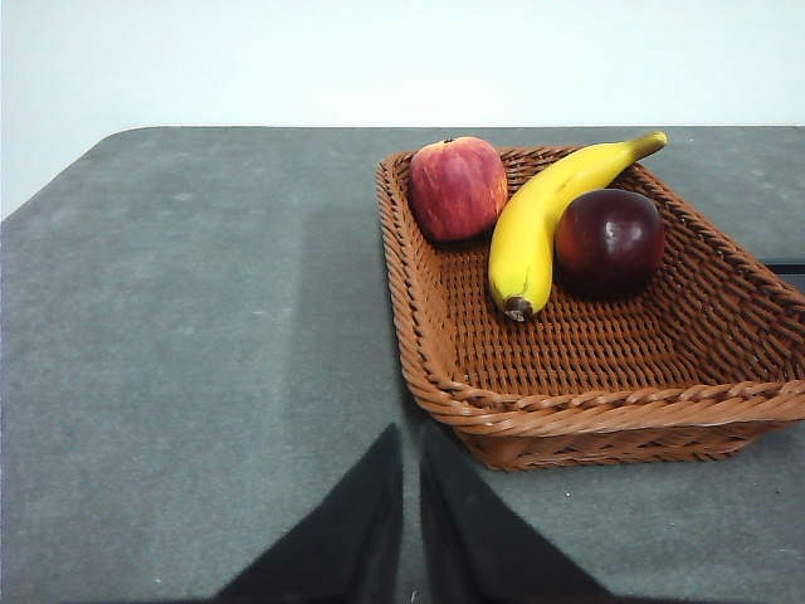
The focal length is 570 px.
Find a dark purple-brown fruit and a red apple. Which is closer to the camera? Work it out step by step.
Dark purple-brown fruit: pixel (608, 240), depth ≈ 33.2 cm
Red apple: pixel (457, 186), depth ≈ 38.1 cm
Compare the depths: 33.2 < 38.1
Answer: dark purple-brown fruit
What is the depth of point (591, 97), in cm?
71.7
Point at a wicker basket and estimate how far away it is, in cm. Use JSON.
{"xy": [703, 390], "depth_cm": 21.6}
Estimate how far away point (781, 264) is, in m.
0.423
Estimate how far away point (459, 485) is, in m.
0.093
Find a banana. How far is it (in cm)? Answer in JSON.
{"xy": [544, 218], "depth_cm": 37.2}
